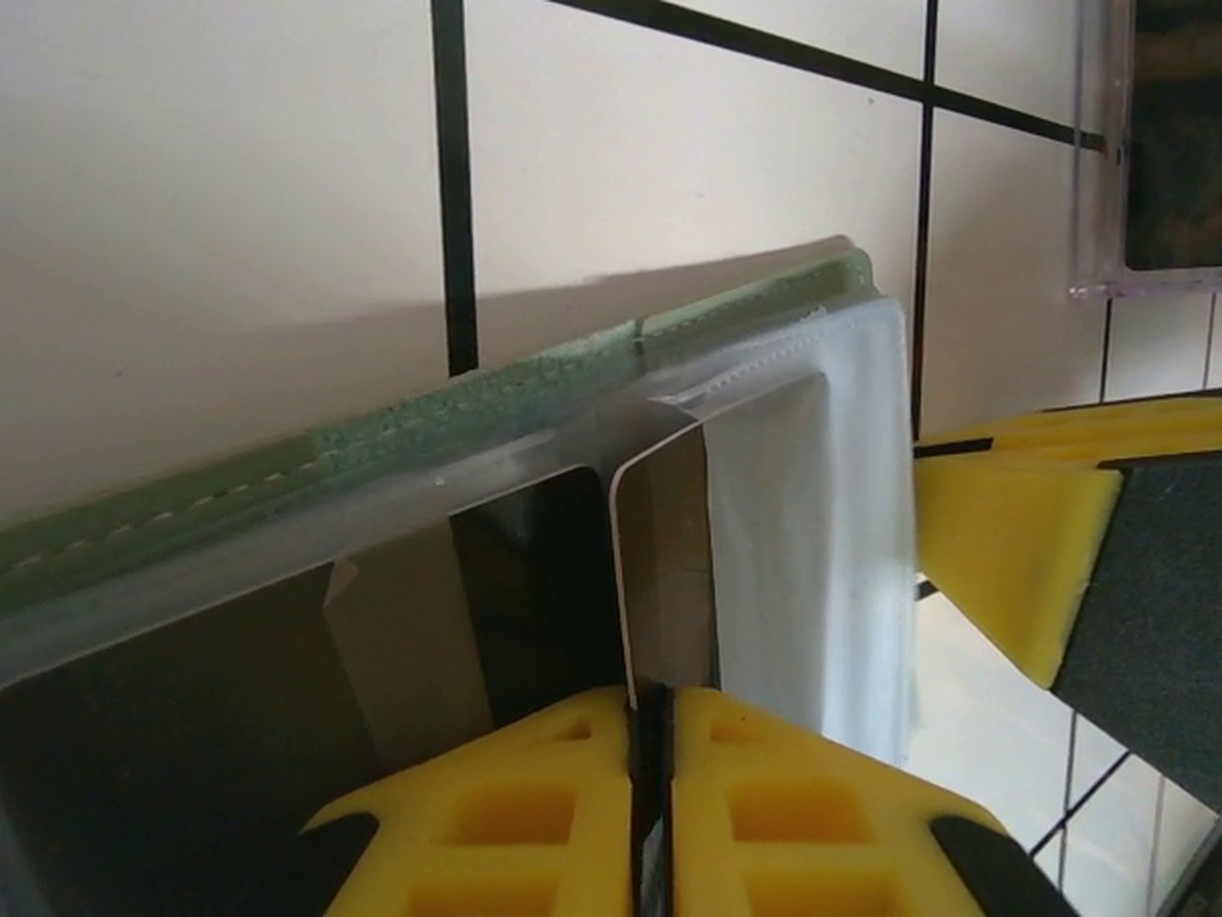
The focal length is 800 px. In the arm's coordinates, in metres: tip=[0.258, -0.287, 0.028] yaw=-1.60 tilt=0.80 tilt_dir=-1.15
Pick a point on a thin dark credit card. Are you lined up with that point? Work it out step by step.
Thin dark credit card: at (677, 554)
Spot straight below the gripper: (581, 688)
Gap right in the image ≈ 0.011 m
Gap up in the image ≈ 0.017 m
Image right, in the arm's axes = (cos(yaw), sin(yaw)) = (cos(-1.60), sin(-1.60)) = (-0.029, -1.000)
Image up, in the arm's axes = (-sin(yaw), cos(yaw)) = (1.000, -0.029)
Move = gap right · image right + gap up · image up = 0.011 · (-0.029, -1.000) + 0.017 · (1.000, -0.029) = (0.017, -0.011) m
Goal = tip + move = (0.258, -0.287) + (0.017, -0.011) = (0.275, -0.298) m
Length of the move = √(0.017² + (-0.011)²) = 0.02025 m
Lined up (within 0.02 m)? 0.02025 ≥ 0.02, so no
